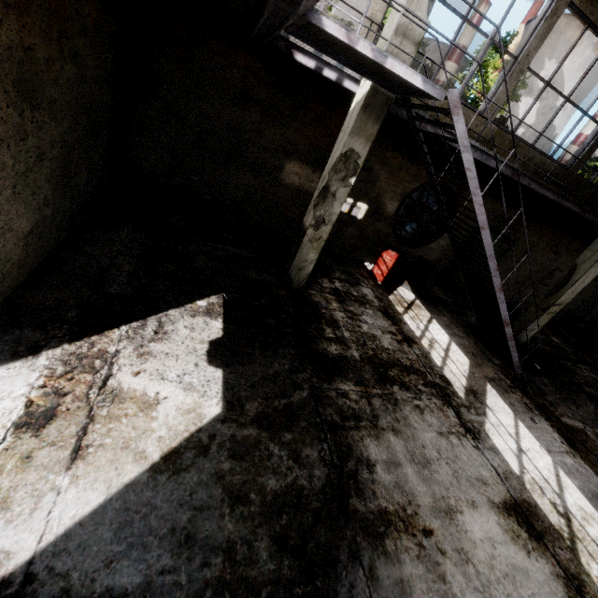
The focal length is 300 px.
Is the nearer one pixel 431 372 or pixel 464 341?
pixel 431 372

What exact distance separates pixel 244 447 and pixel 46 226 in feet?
13.9

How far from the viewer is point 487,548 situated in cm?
356

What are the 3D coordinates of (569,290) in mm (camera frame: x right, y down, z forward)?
(7711, -253, 8523)

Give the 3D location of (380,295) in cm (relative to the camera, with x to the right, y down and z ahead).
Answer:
(230, -9, 840)

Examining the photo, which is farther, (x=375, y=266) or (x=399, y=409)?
(x=375, y=266)

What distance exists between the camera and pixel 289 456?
11.5 ft

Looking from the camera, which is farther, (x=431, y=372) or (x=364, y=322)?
(x=364, y=322)

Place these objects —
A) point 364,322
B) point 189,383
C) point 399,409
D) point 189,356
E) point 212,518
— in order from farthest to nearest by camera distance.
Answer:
point 364,322, point 399,409, point 189,356, point 189,383, point 212,518

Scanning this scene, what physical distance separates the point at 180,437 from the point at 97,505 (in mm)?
854

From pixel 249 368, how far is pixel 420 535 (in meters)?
2.83

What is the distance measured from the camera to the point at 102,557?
228 centimetres

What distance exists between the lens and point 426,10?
4.23m

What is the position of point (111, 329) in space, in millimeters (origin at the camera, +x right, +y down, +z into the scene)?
(-2495, 404, 3982)

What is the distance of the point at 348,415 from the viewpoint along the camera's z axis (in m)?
4.39

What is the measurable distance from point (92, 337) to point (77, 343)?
0.18 meters

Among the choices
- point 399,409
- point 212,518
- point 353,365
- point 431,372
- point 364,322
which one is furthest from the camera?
point 364,322

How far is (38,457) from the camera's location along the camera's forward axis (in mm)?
2613

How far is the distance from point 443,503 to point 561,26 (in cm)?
11113

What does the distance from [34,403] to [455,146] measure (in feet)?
25.5

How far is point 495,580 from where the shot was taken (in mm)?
3287

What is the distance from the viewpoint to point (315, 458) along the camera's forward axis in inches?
143

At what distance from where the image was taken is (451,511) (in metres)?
3.77
